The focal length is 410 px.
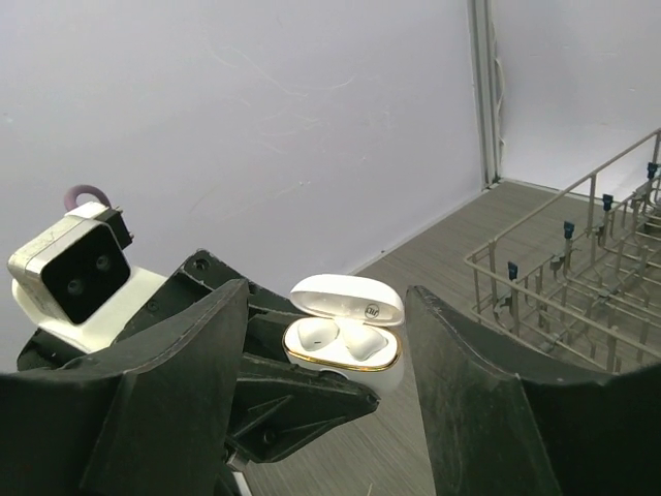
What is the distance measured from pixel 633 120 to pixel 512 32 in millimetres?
257

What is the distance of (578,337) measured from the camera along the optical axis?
0.485 metres

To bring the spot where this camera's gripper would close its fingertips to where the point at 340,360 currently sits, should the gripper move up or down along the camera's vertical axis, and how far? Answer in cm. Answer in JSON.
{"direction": "down", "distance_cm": 2.9}

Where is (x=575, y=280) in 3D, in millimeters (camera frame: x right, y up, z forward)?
(315, -43, 518)

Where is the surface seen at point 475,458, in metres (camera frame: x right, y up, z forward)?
(0.028, -0.042, 0.079)

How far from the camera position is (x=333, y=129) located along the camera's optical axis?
0.678 meters

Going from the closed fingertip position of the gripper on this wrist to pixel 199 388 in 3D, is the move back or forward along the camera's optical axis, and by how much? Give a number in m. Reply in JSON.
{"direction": "back", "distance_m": 0.049}

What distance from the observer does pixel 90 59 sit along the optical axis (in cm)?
48.1

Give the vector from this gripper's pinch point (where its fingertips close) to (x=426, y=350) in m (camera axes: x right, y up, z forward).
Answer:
(0.031, -0.013, -0.030)

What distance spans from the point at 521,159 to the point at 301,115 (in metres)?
0.499

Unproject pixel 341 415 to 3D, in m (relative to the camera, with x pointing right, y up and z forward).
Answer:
(0.004, -0.075, 0.180)

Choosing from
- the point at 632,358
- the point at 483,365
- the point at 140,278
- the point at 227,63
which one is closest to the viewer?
the point at 483,365

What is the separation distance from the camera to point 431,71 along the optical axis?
0.737 m

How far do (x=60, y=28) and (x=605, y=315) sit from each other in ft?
2.406

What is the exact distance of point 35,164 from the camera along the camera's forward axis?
19.30 inches

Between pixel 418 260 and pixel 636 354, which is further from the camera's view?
pixel 418 260

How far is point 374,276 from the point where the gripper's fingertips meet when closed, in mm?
553

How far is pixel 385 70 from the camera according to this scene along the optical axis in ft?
2.263

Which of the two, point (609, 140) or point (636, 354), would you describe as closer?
point (636, 354)

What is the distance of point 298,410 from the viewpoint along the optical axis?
0.186 metres

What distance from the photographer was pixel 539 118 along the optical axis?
771 millimetres

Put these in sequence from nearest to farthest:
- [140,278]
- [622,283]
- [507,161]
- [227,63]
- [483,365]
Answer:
[483,365]
[140,278]
[622,283]
[227,63]
[507,161]

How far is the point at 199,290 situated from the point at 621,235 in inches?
24.39

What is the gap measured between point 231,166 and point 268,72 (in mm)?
148

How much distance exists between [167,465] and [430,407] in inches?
2.74

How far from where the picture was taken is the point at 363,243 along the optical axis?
79.6cm

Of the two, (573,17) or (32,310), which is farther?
(573,17)
